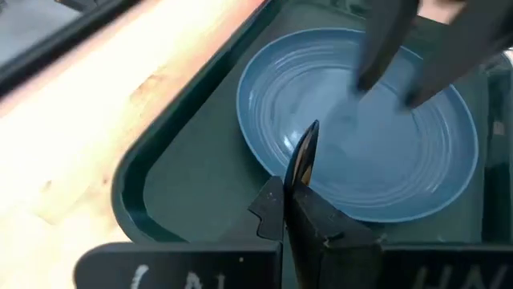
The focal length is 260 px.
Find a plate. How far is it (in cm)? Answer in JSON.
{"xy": [396, 157], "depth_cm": 30.0}
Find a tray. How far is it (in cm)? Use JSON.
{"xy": [191, 176], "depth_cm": 27.3}
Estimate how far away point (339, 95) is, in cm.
34.1
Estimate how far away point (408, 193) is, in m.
0.274
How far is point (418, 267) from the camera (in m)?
0.035
